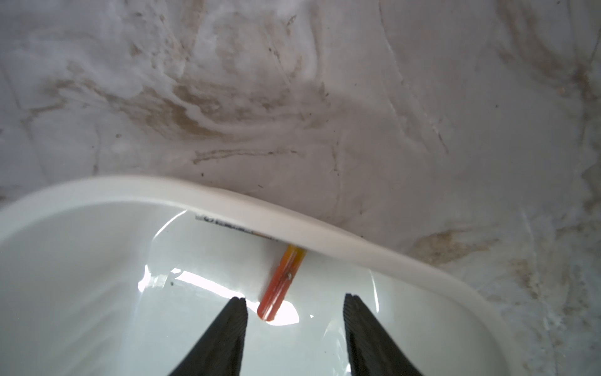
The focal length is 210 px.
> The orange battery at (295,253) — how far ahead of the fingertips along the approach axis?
~2.5 cm
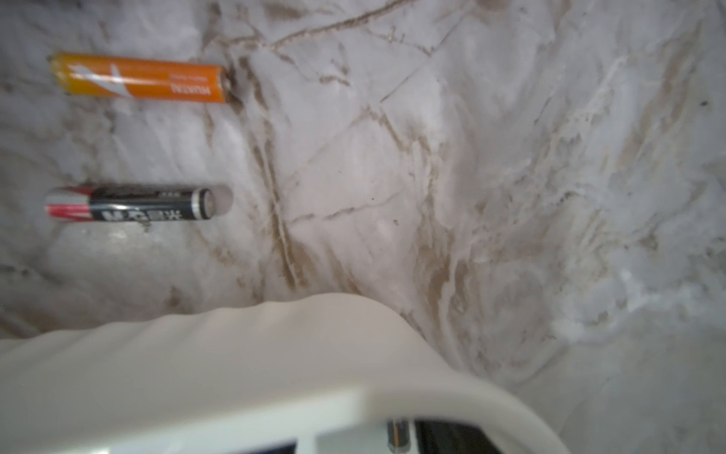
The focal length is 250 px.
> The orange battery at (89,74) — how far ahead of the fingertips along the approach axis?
~1.9 cm
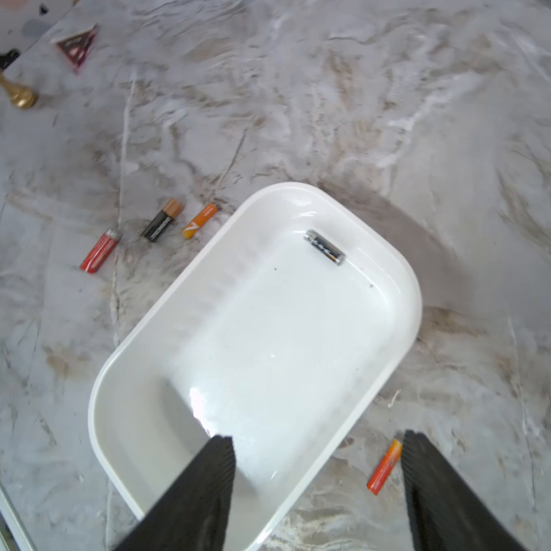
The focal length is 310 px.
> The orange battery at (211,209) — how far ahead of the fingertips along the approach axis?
~25.0 cm
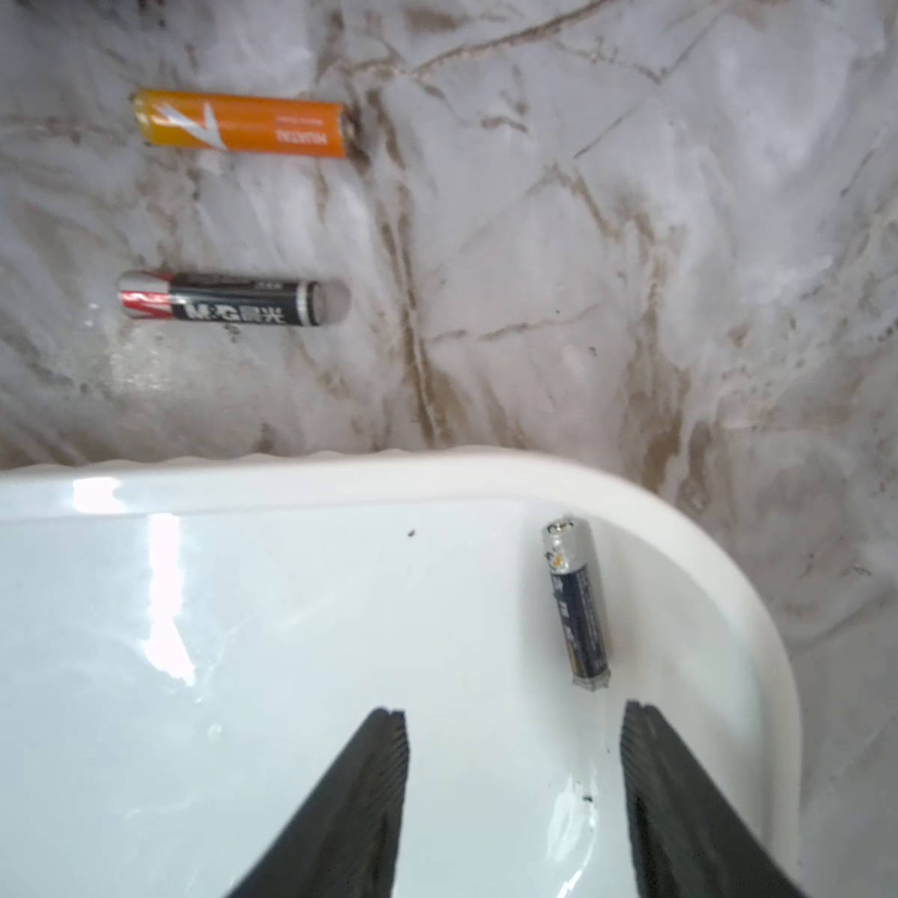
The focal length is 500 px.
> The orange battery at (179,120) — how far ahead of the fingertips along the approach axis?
~6.2 cm
